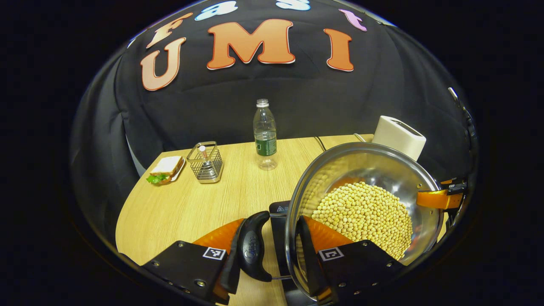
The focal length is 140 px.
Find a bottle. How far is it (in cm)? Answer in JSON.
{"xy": [263, 119], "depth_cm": 34.2}
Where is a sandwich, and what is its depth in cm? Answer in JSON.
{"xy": [167, 168], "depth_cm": 37.1}
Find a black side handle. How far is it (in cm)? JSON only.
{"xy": [250, 236], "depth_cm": 9.6}
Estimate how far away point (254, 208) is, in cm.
29.1
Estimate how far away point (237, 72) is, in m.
0.431
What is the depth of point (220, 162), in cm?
41.4
